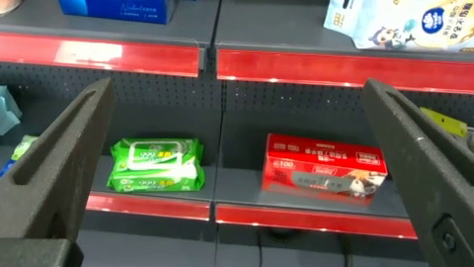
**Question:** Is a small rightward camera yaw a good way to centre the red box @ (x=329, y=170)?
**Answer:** Yes.

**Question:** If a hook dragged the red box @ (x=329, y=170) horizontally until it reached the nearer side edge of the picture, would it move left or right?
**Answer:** Right.

